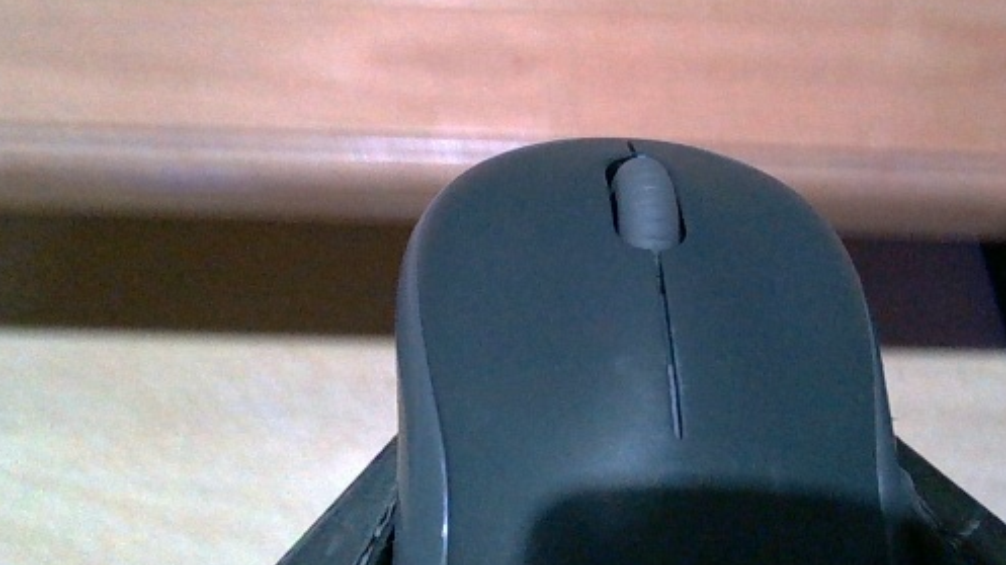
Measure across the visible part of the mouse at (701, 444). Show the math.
Physical size ≈ 5.0 cm
Opposite edges: (399, 444), (893, 444)
Size in the image = 893 − 399 = 494 px
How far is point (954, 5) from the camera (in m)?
0.178
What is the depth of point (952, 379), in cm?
21.5
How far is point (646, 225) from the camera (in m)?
0.089
